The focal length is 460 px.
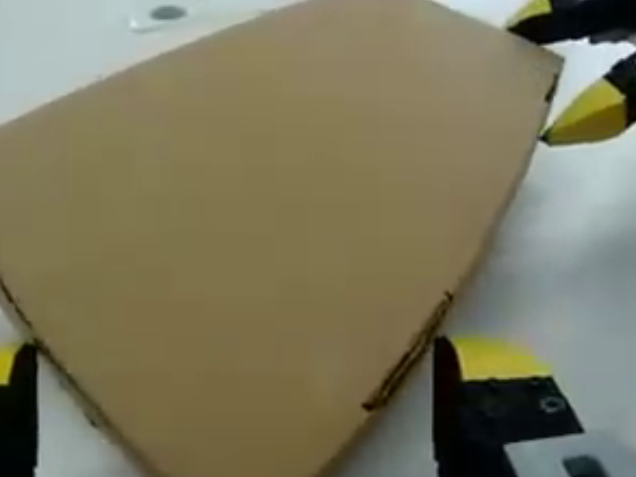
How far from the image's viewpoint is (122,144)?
0.418 feet

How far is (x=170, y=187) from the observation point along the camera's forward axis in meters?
0.12

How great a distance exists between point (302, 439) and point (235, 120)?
0.10 m

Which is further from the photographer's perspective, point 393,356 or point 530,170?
point 530,170

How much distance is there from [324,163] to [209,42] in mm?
83

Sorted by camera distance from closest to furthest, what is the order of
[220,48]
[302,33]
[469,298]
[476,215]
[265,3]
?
[476,215] < [220,48] < [302,33] < [469,298] < [265,3]

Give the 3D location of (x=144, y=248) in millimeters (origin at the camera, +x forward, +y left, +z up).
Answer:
(107, 42, -3)

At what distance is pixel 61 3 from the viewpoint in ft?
1.35

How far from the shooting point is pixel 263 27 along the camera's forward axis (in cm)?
19.1

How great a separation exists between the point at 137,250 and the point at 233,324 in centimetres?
3.0

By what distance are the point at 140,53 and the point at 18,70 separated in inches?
4.38

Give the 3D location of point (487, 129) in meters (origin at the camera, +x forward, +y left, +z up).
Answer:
(0.167, -0.067, 0.039)

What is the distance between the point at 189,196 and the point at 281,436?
68 millimetres

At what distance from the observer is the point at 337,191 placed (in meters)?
0.13

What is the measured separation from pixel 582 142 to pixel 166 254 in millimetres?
211

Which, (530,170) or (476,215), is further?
(530,170)

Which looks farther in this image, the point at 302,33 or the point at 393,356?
the point at 302,33

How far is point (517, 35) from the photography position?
0.819 ft

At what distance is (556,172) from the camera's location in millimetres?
320

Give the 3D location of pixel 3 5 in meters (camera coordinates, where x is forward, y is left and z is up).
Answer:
(0.399, 0.369, 0.268)

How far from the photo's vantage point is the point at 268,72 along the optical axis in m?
0.17

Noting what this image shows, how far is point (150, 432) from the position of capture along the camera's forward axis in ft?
0.27

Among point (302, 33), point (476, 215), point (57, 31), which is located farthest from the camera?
point (57, 31)
